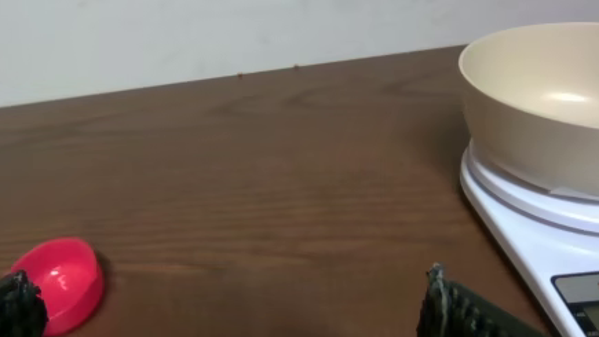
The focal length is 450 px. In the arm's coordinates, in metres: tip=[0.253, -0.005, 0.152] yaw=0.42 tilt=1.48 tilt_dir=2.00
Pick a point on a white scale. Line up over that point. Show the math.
White scale: pixel (587, 249)
Spot straight below the gripper: below the picture
Error right in the picture ≈ 0.191 m
Error up in the picture ≈ 0.129 m
Picture right, in the arm's axes = (cos(yaw), sin(yaw)) = (cos(0.42), sin(0.42)) = (0.913, 0.408)
Picture up, in the arm's axes = (-sin(yaw), cos(yaw)) = (-0.408, 0.913)
Move = error right × picture right + error up × picture up = 0.191 × (0.913, 0.408) + 0.129 × (-0.408, 0.913) = (0.122, 0.196) m
New position = tip + move = (0.253, -0.005) + (0.122, 0.196) = (0.375, 0.191) m
Distance to move = √(0.122² + 0.196²) = 0.231 m
Lined up to begin with (within 0.02 m)? 0.231 ≥ 0.02, so no
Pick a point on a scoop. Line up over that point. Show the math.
Scoop: pixel (61, 267)
Spot straight below the gripper: below the picture
Error right in the picture ≈ -0.141 m
Error up in the picture ≈ 0.156 m
Picture right, in the arm's axes = (cos(yaw), sin(yaw)) = (cos(0.42), sin(0.42)) = (0.913, 0.408)
Picture up, in the arm's axes = (-sin(yaw), cos(yaw)) = (-0.408, 0.913)
Move = error right × picture right + error up × picture up = -0.141 × (0.913, 0.408) + 0.156 × (-0.408, 0.913) = (-0.192, 0.085) m
New position = tip + move = (0.253, -0.005) + (-0.192, 0.085) = (0.061, 0.080) m
Distance to move = √((-0.192)² + 0.085²) = 0.210 m
Lined up to begin with (within 0.02 m)? 0.210 ≥ 0.02, so no
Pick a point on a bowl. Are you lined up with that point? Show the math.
Bowl: pixel (566, 81)
Spot straight below the gripper: below the picture
Error right in the picture ≈ 0.252 m
Error up in the picture ≈ 0.263 m
Picture right, in the arm's axes = (cos(yaw), sin(yaw)) = (cos(0.42), sin(0.42)) = (0.913, 0.408)
Picture up, in the arm's axes = (-sin(yaw), cos(yaw)) = (-0.408, 0.913)
Move = error right × picture right + error up × picture up = 0.252 × (0.913, 0.408) + 0.263 × (-0.408, 0.913) = (0.123, 0.343) m
New position = tip + move = (0.253, -0.005) + (0.123, 0.343) = (0.376, 0.338) m
Distance to move = √(0.123² + 0.343²) = 0.364 m
Lined up (within 0.02 m)? 0.364 ≥ 0.02, so no
